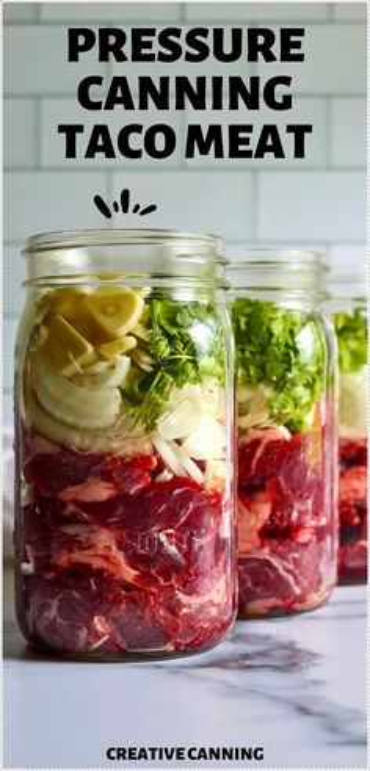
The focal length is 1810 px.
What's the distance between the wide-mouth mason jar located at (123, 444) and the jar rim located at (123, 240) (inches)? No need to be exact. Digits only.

3

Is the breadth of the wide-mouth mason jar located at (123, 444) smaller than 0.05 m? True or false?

false

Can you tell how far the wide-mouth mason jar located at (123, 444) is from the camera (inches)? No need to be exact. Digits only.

29

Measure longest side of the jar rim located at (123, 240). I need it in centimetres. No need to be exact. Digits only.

8

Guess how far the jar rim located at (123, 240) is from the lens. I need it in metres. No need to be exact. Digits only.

0.75

